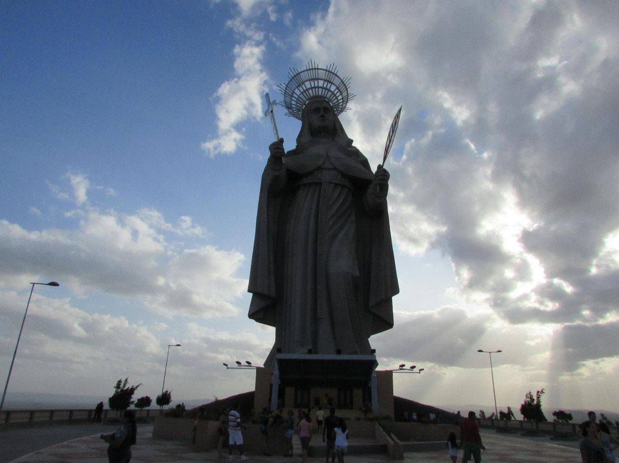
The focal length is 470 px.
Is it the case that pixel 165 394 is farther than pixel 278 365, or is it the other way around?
pixel 165 394

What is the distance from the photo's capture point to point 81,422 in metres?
17.3

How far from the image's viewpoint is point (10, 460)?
6785 mm

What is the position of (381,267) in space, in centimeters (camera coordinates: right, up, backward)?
(237, -118, -1535)

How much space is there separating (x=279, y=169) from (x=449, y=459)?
962 cm

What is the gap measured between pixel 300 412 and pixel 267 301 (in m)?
6.24

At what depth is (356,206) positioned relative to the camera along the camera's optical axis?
16.4 metres

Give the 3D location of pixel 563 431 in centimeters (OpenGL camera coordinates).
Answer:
(959, -754, -1755)

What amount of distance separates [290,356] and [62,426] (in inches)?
332

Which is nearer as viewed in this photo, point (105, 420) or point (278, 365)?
point (278, 365)

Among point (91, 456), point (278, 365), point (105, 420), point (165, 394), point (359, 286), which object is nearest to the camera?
point (91, 456)

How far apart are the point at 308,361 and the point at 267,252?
3.89m

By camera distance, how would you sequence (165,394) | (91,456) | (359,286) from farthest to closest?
(165,394), (359,286), (91,456)

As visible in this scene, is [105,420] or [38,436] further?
[105,420]

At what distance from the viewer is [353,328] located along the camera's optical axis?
14305 mm

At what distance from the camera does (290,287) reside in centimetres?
1481

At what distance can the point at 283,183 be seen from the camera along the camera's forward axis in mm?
15656

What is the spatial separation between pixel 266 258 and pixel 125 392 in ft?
40.7

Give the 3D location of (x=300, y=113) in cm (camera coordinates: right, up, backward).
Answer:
(-35, 458, -1809)

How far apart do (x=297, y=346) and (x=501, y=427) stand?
11.9 metres

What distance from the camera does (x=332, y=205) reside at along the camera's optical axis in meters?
15.3

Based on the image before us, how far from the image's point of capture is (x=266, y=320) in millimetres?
15133

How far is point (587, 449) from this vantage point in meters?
4.52
